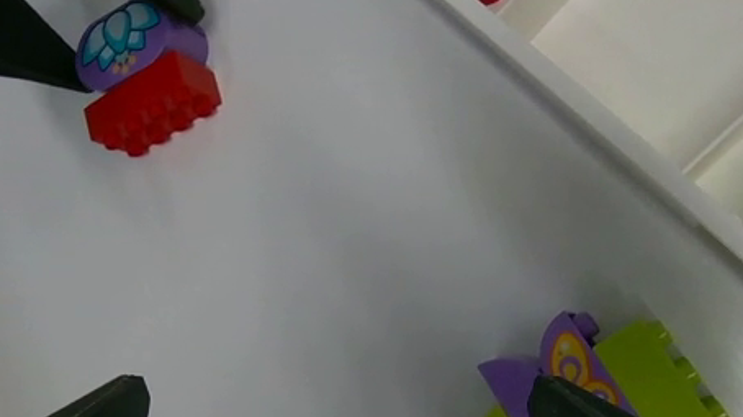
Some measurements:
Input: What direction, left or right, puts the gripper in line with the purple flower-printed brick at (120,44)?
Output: Left, no doubt.
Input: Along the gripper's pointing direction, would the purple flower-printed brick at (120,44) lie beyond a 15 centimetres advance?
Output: Yes.
